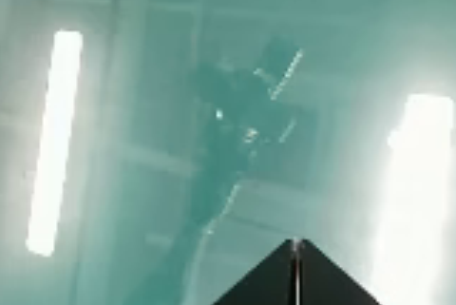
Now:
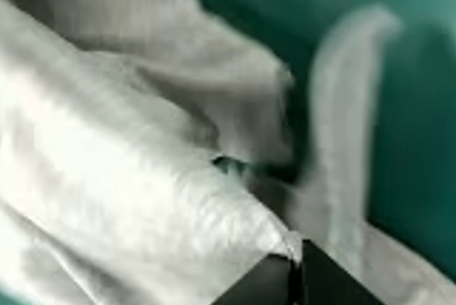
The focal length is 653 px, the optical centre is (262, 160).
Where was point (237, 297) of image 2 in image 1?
on the gripper
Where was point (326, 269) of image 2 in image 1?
on the gripper
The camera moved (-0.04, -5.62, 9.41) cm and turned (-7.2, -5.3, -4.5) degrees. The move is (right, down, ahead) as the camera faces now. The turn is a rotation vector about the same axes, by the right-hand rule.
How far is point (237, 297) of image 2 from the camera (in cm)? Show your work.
In image 1: it moves with the camera, so can't triangulate
Depth by eye ≈ 12.9 cm
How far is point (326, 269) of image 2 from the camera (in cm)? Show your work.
In image 1: it moves with the camera, so can't triangulate
Depth by eye ≈ 14.4 cm
